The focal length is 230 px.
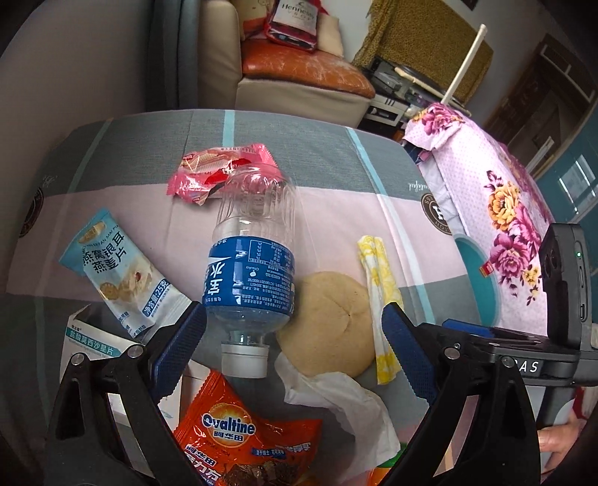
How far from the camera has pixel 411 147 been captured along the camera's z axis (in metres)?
0.688

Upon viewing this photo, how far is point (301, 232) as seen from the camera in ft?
0.768

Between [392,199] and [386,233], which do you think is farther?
[392,199]

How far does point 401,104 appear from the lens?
1.196m

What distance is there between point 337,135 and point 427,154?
1.523 ft

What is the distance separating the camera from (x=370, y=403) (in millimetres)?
128

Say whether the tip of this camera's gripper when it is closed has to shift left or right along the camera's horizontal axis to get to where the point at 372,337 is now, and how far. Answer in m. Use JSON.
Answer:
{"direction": "right", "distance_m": 0.066}

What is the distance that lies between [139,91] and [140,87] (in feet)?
0.060

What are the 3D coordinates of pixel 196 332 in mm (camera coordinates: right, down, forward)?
(-45, 42, 95)

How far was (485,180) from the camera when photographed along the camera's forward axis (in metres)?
0.448

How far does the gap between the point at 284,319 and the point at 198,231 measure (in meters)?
0.119

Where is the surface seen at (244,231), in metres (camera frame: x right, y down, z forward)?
(-0.032, -0.008, 0.150)

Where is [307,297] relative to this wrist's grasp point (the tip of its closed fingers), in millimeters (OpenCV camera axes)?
(12, 7, 43)

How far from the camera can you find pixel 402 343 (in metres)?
0.084

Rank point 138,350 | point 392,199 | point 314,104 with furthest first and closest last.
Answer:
point 314,104, point 392,199, point 138,350

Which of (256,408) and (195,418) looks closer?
(195,418)

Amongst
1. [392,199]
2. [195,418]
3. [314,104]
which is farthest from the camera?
[314,104]

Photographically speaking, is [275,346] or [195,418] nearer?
[195,418]

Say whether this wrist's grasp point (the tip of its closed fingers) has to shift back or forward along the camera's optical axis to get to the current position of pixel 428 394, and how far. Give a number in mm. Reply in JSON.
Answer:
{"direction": "back", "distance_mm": 73}

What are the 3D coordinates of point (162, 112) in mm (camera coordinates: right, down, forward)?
(-203, -205, 275)

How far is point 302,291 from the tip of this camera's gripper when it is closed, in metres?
0.049

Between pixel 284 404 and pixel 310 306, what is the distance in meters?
0.085

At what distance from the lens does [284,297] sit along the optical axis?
0.142 meters

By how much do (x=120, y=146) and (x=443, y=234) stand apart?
1.607 ft

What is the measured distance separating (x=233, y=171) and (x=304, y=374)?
0.197 meters

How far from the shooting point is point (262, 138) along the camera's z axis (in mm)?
294

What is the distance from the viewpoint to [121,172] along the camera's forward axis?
0.689 feet
